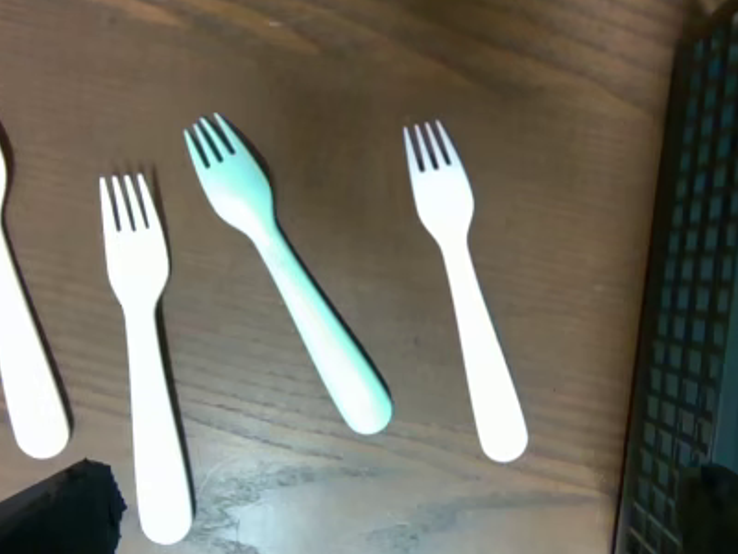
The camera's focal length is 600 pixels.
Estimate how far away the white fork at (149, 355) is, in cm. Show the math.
Real size ≈ 16.2 cm
Endpoints: (127, 178), (172, 541)
Apparent size = √((172 − 127)² + (541 − 178)²) = 366 px
Depth = focal length × real size ÷ apparent size = 600 × 16.2 ÷ 366 = 26.6 cm
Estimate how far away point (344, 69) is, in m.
0.273
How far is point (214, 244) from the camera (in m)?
0.268
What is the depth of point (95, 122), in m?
0.264
